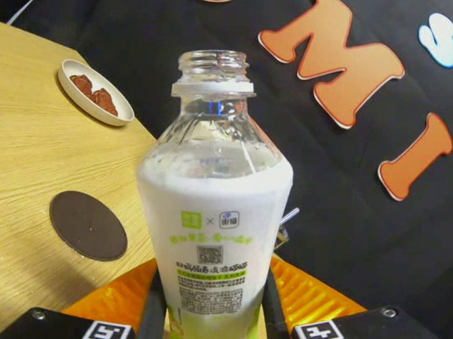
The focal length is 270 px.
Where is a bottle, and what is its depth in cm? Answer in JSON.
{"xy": [214, 174], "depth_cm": 7.9}
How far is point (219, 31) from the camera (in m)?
0.624
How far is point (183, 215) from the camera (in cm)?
8.0
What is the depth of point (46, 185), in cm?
24.1
